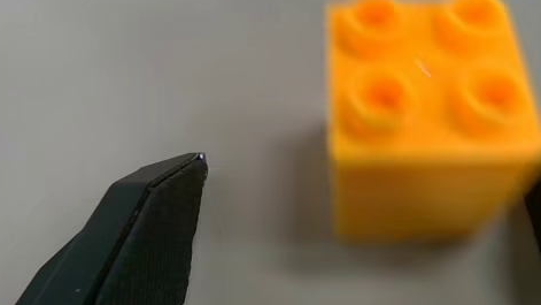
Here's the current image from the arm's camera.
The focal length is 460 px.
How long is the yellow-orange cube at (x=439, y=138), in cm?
4.6
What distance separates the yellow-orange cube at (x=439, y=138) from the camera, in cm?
7.0
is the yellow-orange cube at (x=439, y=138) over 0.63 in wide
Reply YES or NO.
YES
